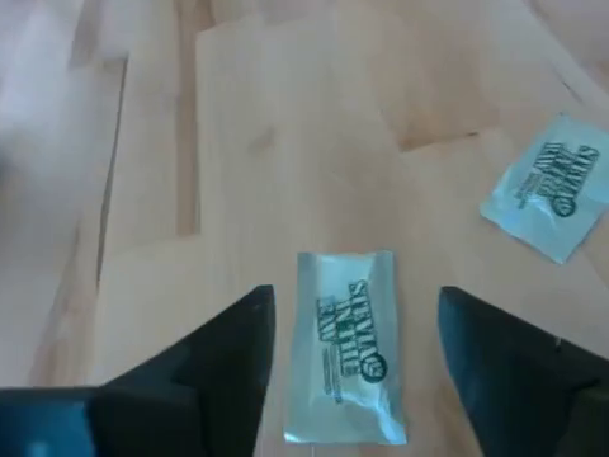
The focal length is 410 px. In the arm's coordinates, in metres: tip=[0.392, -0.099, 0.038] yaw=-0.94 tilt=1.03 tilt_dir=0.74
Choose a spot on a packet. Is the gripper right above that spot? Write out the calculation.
Packet: pixel (344, 380)
Going straight down, the gripper lands at: (366, 341)
Error right in the picture ~ -0.007 m
Error up in the picture ~ -0.011 m
Picture right, in the arm's axes = (cos(yaw), sin(yaw)) = (cos(-0.94), sin(-0.94)) = (0.590, -0.808)
Picture up, in the arm's axes = (-sin(yaw), cos(yaw)) = (0.808, 0.590)
Move = error right * picture right + error up * picture up = -0.007 * (0.590, -0.808) + (-0.011) * (0.808, 0.590) = (-0.013, -0.001) m
Target = tip + move = (0.392, -0.099) + (-0.013, -0.001) = (0.379, -0.100) m
Length of the move = sqrt((-0.013)**2 + (-0.001)**2) = 0.013 m
Lined up (within 0.02 m)? 0.013 < 0.02, so yes
